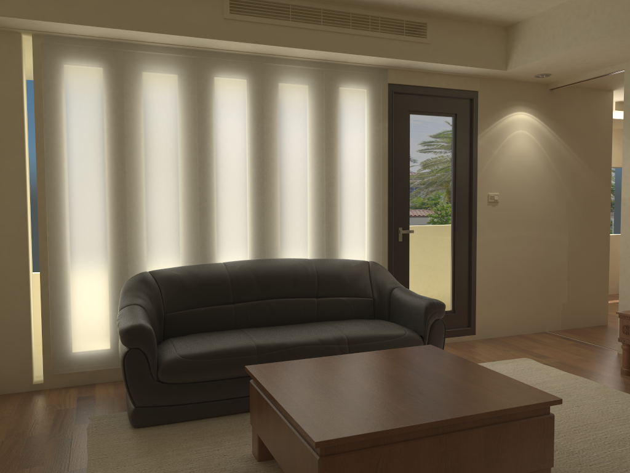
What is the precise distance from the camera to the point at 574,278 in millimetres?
5934

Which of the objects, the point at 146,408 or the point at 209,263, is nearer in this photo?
the point at 146,408

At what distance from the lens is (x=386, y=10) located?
461cm

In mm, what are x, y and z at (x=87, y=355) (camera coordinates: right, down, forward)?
(-1729, 903, 4137)

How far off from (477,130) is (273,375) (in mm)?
3600

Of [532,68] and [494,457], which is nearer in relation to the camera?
[494,457]

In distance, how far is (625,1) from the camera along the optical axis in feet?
12.9

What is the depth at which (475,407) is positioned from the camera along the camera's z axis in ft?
7.68

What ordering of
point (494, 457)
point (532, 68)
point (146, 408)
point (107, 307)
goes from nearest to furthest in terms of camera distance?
point (494, 457) → point (146, 408) → point (107, 307) → point (532, 68)

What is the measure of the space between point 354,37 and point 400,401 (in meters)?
3.17

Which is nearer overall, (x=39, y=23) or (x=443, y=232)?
(x=39, y=23)

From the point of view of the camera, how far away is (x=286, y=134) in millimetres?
4633

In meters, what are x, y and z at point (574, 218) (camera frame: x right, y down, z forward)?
(2.80, -0.20, 5.89)

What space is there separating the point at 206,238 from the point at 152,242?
0.42m

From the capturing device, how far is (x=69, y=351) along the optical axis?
4.09 m

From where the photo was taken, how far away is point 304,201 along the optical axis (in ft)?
15.5

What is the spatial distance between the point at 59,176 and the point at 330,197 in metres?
2.17

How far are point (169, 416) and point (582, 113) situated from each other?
16.8 feet

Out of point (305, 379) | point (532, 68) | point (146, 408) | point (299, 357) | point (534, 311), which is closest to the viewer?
point (305, 379)

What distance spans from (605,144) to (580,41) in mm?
2081

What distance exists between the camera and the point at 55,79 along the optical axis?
3966mm

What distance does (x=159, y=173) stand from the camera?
4.26 metres

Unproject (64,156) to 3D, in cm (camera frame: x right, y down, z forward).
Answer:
(-184, -59, 401)
